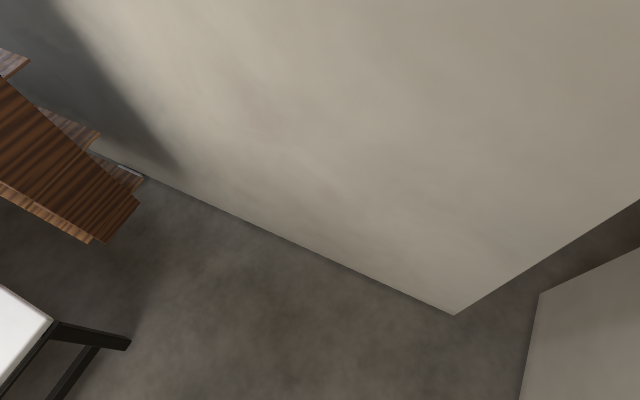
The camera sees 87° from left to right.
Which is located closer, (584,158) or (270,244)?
(584,158)

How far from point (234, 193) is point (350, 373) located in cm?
122.7

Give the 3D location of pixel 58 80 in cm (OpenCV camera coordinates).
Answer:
(-140.3, -64.1, 181.4)

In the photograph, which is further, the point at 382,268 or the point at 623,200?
the point at 382,268

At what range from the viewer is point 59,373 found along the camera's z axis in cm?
198.6

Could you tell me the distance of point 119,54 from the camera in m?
1.29

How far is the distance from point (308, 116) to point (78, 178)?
1053mm

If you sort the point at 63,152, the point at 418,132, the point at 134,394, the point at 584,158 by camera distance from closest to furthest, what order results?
1. the point at 584,158
2. the point at 418,132
3. the point at 63,152
4. the point at 134,394

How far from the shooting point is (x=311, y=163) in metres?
1.30

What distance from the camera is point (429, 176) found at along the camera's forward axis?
103.2 centimetres

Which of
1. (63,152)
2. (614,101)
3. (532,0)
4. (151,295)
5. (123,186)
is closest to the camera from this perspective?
(532,0)

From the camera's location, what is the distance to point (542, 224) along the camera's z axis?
0.97m

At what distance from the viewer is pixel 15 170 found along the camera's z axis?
119.1cm

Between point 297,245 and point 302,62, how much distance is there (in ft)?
5.11

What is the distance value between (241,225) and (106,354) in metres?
1.10

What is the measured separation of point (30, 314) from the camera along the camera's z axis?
1.43m

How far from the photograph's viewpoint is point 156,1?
3.115ft

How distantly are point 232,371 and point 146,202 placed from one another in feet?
4.52

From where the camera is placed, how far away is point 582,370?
1.40 meters

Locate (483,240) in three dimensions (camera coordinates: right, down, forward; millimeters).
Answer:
(574, 142, 1188)

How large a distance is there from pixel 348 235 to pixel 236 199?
0.78 meters

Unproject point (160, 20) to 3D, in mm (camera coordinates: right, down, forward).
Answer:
(-476, -536, 1010)

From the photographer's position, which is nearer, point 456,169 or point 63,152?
point 456,169
